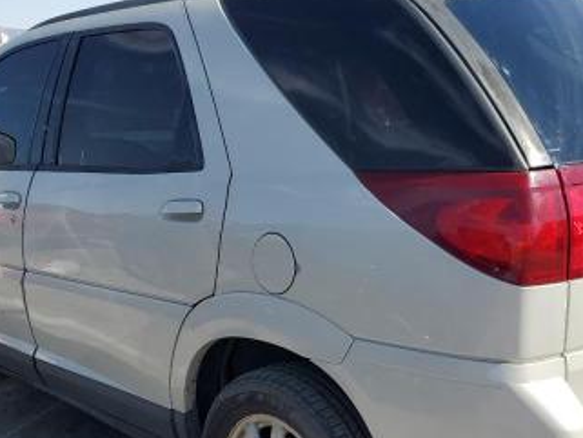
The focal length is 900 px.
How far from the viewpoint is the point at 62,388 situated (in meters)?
3.58

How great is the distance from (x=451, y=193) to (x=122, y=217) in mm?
1306

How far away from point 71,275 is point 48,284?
0.65ft

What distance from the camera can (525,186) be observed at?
6.84 feet

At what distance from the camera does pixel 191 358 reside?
2857 millimetres

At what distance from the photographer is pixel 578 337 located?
2.13 m

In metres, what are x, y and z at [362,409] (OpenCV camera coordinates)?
(0.19, 0.50, 2.35)

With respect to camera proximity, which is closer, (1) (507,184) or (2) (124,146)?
(1) (507,184)

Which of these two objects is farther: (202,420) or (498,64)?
(202,420)

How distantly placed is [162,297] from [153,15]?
1002 mm

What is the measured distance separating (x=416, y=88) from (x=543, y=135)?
0.34m

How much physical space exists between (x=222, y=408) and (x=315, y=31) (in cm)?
116

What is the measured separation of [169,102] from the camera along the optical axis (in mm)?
3019

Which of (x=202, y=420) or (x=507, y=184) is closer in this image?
(x=507, y=184)

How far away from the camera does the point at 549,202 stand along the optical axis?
2.08 metres

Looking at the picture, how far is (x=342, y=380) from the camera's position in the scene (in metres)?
2.38

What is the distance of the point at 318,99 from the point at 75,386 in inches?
64.6

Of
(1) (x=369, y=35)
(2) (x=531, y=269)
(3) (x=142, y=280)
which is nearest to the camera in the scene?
(2) (x=531, y=269)

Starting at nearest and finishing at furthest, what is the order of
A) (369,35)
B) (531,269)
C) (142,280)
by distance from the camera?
(531,269) < (369,35) < (142,280)

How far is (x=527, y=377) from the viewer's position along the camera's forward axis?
2.08m

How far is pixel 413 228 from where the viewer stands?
221 centimetres

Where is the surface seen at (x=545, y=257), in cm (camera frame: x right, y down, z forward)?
(59, 9, 207)

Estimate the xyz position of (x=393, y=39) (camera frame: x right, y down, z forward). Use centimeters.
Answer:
(27, -48, 241)
